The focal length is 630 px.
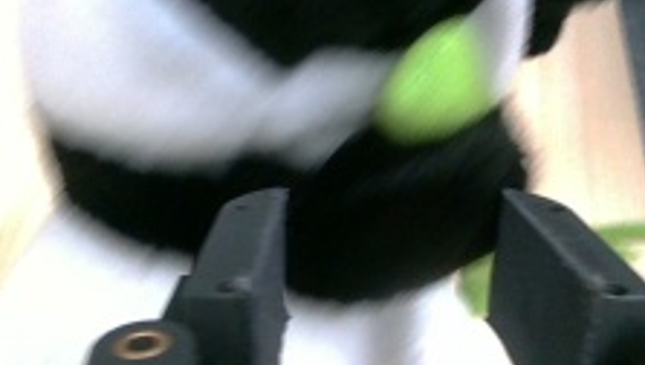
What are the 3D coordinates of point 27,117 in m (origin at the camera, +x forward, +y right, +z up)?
(0.299, -0.139, 0.031)

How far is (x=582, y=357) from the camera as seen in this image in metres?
0.071

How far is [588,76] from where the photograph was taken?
33.6 cm

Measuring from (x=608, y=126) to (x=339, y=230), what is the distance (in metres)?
0.254

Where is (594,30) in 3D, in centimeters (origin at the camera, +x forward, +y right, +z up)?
(35.8, 15.7, 8.7)

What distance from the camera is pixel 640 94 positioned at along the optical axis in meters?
1.233

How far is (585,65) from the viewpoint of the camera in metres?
0.342

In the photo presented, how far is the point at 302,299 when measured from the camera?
0.395ft

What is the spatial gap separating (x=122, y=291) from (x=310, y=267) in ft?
0.132

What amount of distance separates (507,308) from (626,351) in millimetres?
26

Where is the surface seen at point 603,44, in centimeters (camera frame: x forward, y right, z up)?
(35.2, 15.9, 7.7)

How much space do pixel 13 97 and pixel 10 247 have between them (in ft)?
0.275

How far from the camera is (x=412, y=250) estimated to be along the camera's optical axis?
0.112 meters

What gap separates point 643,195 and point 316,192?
23.9 centimetres

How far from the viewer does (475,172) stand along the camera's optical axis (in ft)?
0.345

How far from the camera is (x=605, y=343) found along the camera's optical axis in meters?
0.070

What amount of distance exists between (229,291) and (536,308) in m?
0.041

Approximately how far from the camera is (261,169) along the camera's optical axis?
0.365 ft
